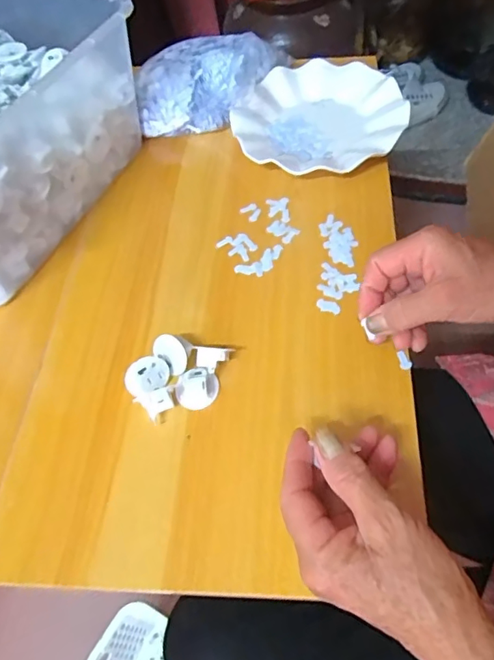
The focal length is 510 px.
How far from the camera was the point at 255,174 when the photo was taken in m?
0.529

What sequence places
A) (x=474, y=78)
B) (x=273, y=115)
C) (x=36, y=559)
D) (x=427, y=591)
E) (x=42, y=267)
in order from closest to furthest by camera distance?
(x=427, y=591), (x=36, y=559), (x=42, y=267), (x=273, y=115), (x=474, y=78)

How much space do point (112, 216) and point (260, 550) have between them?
0.352 m

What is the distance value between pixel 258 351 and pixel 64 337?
164 mm

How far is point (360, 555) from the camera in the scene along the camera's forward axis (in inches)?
10.11

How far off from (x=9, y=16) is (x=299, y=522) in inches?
23.01

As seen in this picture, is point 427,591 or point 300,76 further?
point 300,76

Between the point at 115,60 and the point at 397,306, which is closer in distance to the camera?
the point at 397,306

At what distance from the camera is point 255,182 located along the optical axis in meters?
0.522

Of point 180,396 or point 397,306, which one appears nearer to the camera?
point 397,306

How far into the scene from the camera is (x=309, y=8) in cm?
104.2

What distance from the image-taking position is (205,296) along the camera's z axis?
17.73 inches

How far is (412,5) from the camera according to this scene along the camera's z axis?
1.213 meters

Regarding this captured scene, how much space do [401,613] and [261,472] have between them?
5.36 inches

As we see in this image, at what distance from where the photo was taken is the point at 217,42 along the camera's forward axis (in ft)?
1.889

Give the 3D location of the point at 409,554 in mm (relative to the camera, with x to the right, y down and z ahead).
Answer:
(80, 110, 246)

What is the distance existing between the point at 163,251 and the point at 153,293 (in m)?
0.050

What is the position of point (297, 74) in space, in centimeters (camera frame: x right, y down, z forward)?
(5.9, -29.7, 58.2)

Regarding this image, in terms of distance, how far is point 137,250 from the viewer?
1.623 feet

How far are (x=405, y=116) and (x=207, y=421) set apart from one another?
14.72 inches

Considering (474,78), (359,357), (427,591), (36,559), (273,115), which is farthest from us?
(474,78)

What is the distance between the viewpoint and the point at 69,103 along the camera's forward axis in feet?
1.538

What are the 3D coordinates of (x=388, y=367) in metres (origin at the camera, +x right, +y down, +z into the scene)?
(0.110, 0.029, 0.386)
